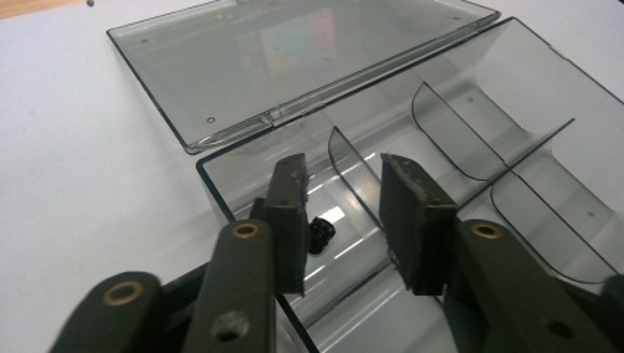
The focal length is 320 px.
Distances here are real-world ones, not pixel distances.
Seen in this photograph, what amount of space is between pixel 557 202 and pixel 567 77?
0.07 m

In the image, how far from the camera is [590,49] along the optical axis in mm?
247

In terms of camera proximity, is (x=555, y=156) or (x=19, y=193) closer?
(x=19, y=193)

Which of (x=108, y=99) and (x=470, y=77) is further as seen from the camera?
(x=470, y=77)

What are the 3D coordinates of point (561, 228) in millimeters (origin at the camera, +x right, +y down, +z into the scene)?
(128, 27, 163)

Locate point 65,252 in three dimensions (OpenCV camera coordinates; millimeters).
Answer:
(-99, 30, 127)

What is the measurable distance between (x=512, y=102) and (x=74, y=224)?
0.24 meters

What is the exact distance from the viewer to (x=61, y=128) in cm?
15.1

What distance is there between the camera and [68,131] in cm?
15.1

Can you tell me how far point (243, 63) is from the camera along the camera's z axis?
17.9cm

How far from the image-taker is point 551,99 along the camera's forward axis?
17.3 cm

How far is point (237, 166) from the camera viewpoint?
12.2cm

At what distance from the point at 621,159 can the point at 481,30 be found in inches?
3.80

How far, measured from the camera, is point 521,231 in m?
0.16

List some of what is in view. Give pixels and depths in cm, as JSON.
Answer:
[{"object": "bench", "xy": [72, 183], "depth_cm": 14.0}, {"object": "box", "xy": [471, 147], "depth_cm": 16.0}]

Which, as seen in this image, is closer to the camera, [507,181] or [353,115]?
[353,115]

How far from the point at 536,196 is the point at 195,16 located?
0.732 feet

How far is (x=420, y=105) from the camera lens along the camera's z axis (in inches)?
6.83
